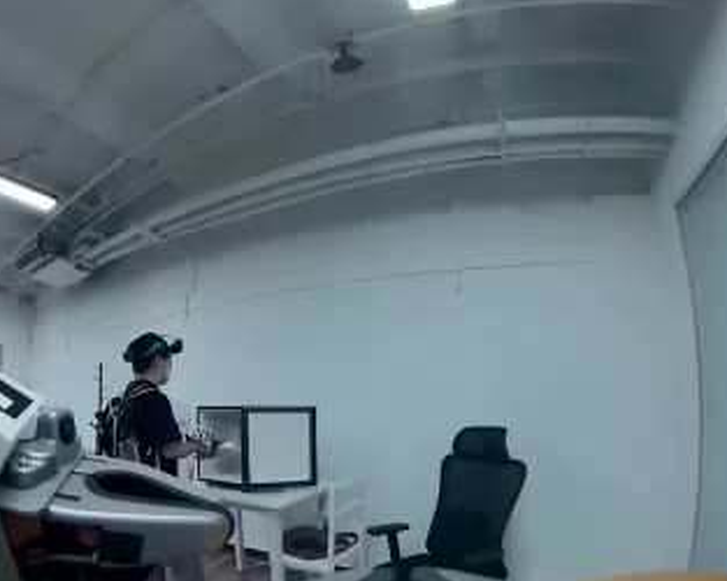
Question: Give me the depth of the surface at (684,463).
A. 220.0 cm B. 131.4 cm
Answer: B. 131.4 cm

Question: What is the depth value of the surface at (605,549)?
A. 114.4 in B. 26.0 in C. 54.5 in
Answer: C. 54.5 in

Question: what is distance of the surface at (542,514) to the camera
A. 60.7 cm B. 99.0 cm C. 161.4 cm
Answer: C. 161.4 cm

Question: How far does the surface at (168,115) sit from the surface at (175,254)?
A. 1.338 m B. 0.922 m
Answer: A. 1.338 m

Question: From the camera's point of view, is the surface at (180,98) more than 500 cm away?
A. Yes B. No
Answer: B. No

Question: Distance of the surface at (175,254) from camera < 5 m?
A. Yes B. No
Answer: A. Yes

